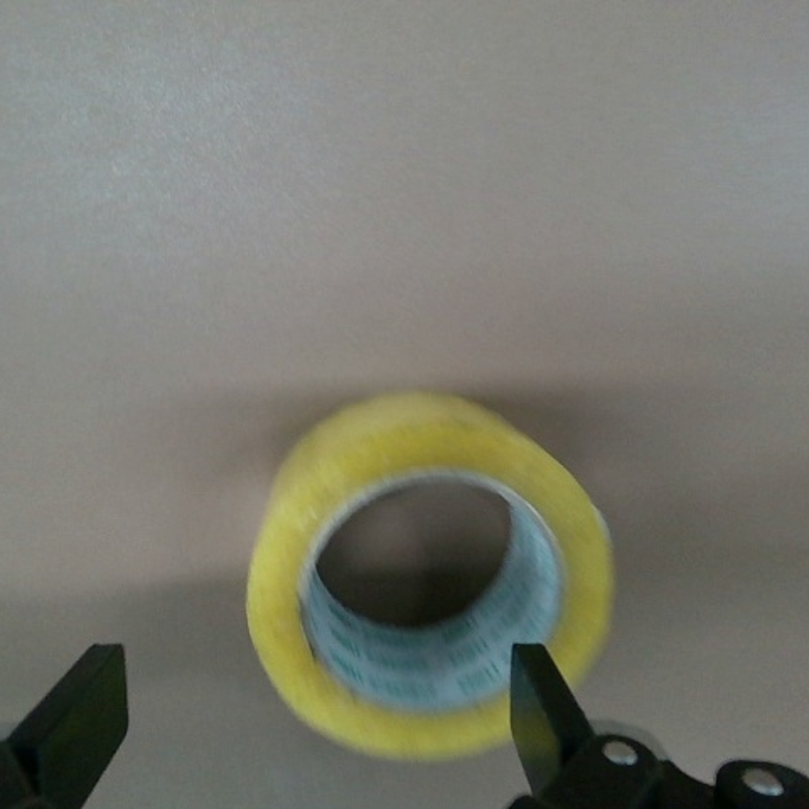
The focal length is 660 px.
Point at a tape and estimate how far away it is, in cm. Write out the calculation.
Pixel: (395, 691)
Endpoints: (262, 531), (606, 633)
Size in the image = √((606 − 262)² + (633 − 531)²) = 359 px
Real size ≈ 10.5 cm
Depth = focal length × real size ÷ size in the image = 660 × 10.5 ÷ 359 = 19.3 cm
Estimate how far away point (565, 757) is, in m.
0.11
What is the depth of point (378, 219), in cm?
20.9
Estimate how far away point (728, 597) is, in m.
0.24
